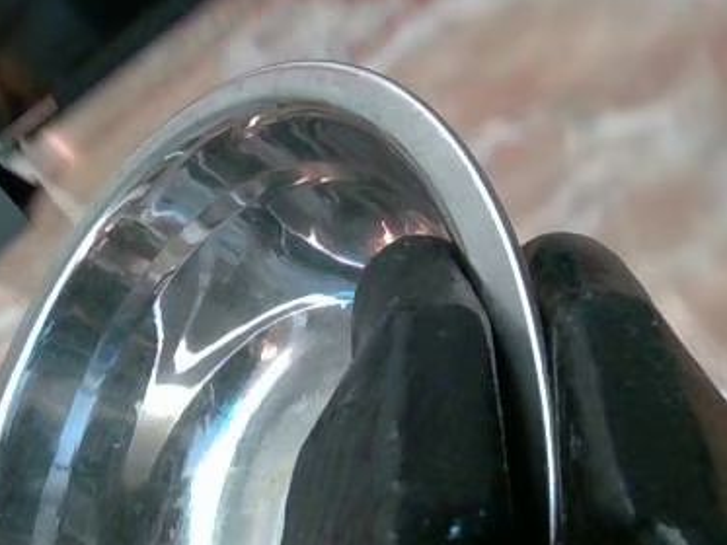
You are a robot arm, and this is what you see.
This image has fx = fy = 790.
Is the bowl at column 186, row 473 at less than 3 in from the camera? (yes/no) no
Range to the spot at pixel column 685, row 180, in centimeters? Somewhere near 24.0 cm.
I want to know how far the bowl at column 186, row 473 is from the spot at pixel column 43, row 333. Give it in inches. That's roughly 1.7 in.
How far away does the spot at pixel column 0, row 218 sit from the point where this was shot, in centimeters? Its depth is about 63.4 cm.
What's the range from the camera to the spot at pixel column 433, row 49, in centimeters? Close to 39.5 cm.
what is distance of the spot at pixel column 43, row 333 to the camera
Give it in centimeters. Roughly 16.9 cm from the viewpoint.
